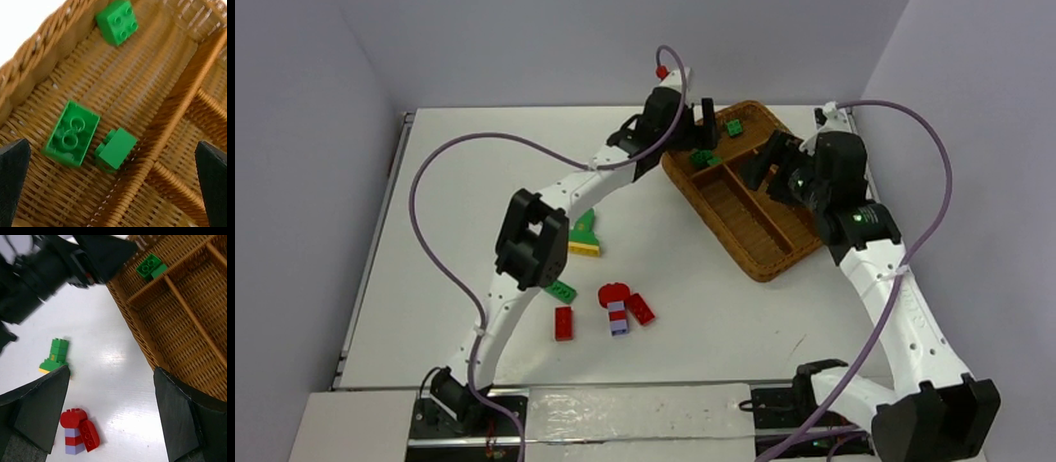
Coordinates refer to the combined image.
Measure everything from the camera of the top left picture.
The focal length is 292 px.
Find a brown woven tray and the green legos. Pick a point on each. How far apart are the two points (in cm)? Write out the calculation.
Brown woven tray: at (13, 76), depth ≈ 20.0 cm
Green legos: at (72, 135), depth ≈ 23.8 cm
Difference across the image ≈ 5.6 cm
Depth difference = 23.8 − 20.0 = 3.8 cm
Distance = √(difference across the image² + depth difference²) = √(5.6² + 3.8²) = 6.8 cm
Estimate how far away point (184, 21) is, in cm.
32.5
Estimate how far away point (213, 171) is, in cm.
12.0
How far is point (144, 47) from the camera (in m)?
0.308
